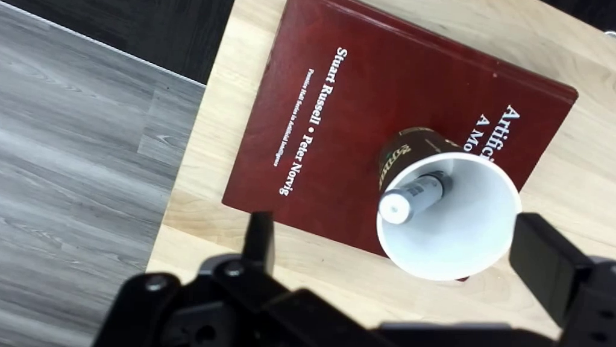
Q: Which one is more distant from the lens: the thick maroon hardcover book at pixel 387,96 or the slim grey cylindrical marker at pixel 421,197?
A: It's the thick maroon hardcover book.
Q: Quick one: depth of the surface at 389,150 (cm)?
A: Around 34.0 cm.
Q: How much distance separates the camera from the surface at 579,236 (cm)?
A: Around 43.4 cm.
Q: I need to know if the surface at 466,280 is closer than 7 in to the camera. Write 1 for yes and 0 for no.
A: 0
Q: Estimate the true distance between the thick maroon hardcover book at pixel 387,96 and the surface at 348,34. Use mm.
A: Approximately 58 mm.
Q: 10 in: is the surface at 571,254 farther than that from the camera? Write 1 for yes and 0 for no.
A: 0
